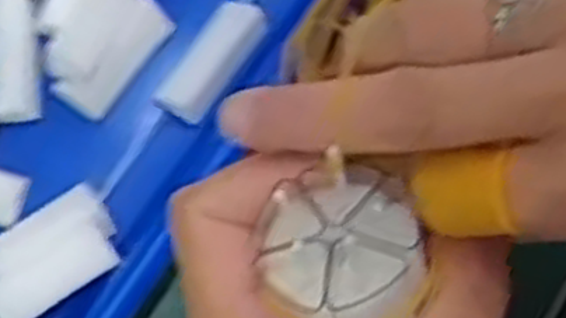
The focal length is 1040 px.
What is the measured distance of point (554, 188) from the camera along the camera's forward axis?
0.233m

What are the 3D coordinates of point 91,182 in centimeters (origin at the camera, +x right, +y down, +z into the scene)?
(-6.9, 0.9, 37.2)

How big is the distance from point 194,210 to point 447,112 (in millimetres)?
70

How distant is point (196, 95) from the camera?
381mm

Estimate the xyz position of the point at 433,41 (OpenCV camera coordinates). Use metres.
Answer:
(0.033, -0.026, 0.238)

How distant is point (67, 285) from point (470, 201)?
0.518 feet

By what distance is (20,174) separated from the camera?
0.370 meters

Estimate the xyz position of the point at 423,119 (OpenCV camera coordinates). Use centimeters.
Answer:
(3.1, -0.9, 23.7)

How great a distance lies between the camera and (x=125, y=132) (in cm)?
37.7

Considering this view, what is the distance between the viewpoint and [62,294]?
13.64 inches

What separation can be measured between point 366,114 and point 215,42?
0.496ft

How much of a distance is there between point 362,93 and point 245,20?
0.147 m

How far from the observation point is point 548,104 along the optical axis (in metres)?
0.229

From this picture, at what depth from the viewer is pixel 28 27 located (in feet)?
1.225

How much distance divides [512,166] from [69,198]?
0.177m

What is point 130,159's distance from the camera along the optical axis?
37.7 cm

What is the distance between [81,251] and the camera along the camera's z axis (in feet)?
1.148

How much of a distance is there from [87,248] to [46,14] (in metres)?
0.089
